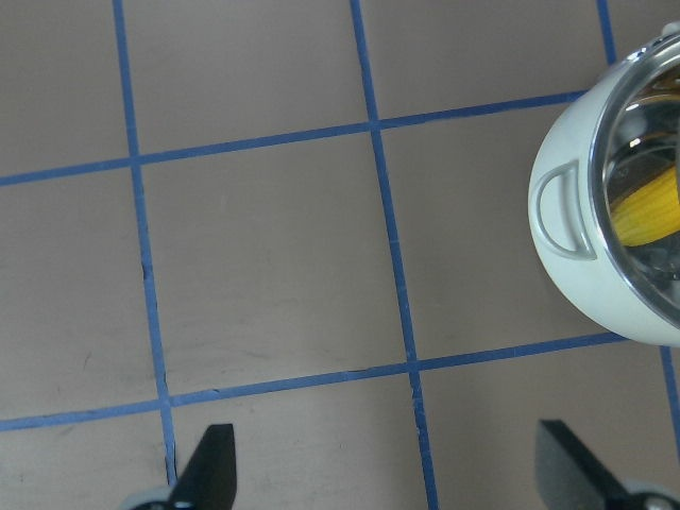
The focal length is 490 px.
[request] What's the left-right separation from the fingertips to the corn in m?
[reply] right by 0.236
[request] Distance the end effector must still advance to draw even with the corn in m? Digits only.
[reply] 0.249
